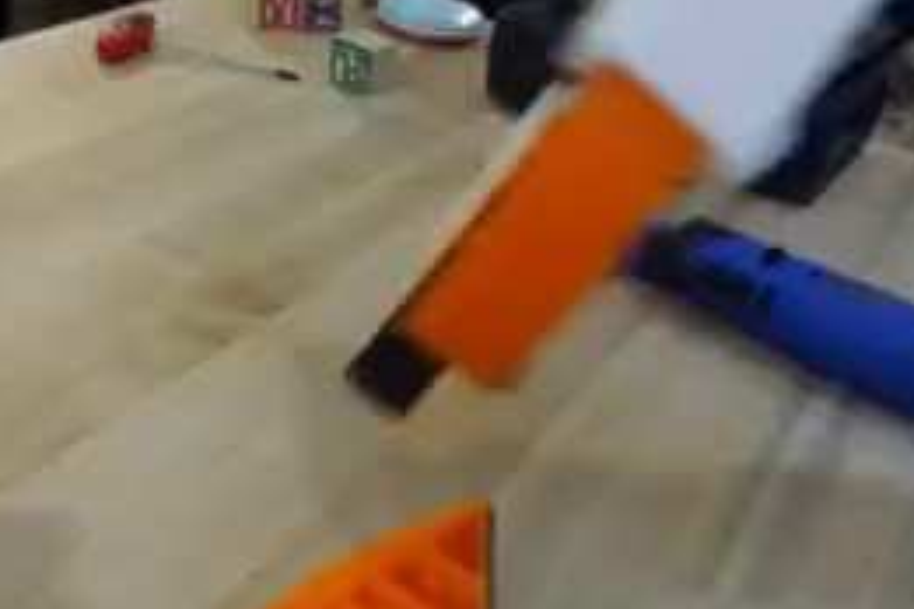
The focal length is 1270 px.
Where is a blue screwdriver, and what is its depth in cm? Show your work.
Pixel: (859, 334)
Edges: (815, 371), (854, 281)
Size in pixels = √((854 − 815)² + (371 − 281)²) = 98 px
Physical size ≈ 4.6 cm
Depth = focal length × physical size ÷ size in pixels = 1270 × 4.6 ÷ 98 = 59.6 cm
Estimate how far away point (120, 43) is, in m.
0.80
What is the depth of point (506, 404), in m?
0.55
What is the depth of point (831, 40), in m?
0.20
